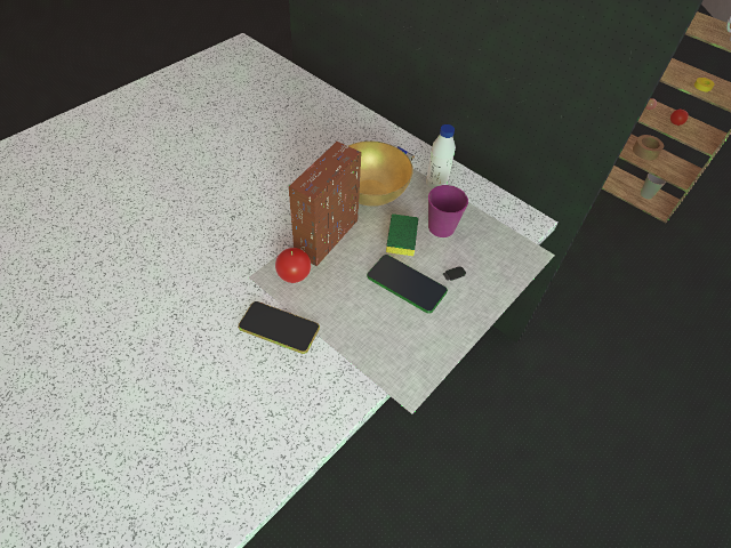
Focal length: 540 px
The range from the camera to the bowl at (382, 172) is 50.2 inches.
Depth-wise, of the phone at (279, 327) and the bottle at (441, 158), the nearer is the phone.
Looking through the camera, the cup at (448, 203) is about 46.5 inches away.
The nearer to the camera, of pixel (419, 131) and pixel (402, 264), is pixel (402, 264).
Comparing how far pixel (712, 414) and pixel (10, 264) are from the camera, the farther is pixel (712, 414).
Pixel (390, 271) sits 43.5 inches from the camera.
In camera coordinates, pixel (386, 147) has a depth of 49.3 inches.
